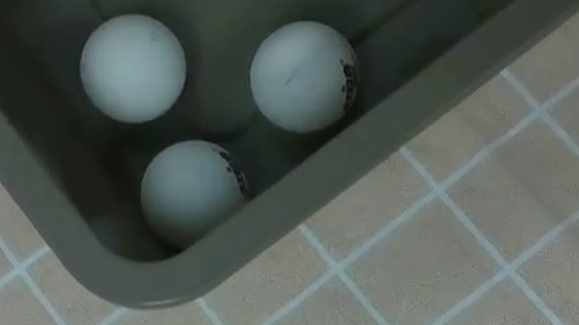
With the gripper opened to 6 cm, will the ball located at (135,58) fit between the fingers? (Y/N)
Y
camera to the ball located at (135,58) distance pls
0.441 m
